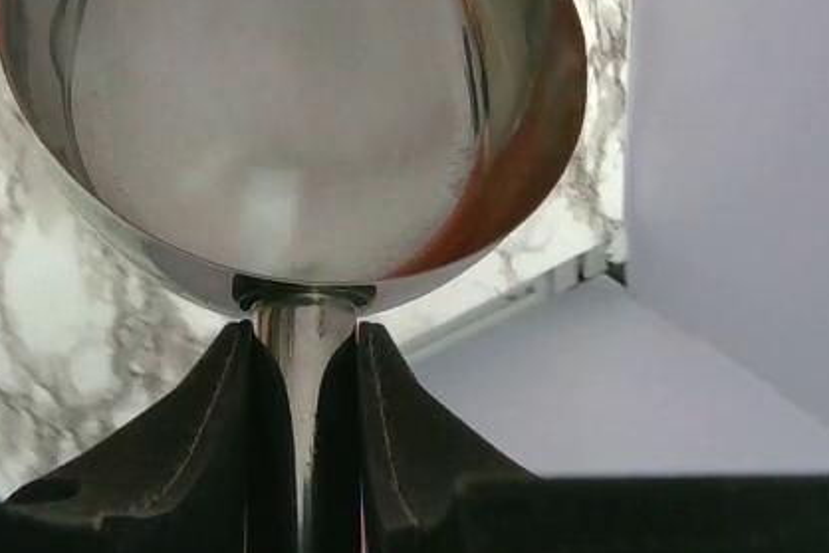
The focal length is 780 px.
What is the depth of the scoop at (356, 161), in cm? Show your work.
Real span ~ 10.7 cm
Opposite edges: (138, 263), (584, 55)
Span in the image = sqrt((584 - 138)**2 + (263 - 55)**2) = 492 px
Distance from the camera = focal length * real span / span in the image = 780 * 10.7 / 492 = 17.0 cm
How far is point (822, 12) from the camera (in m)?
0.38
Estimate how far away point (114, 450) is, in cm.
8.4
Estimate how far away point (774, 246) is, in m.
0.46
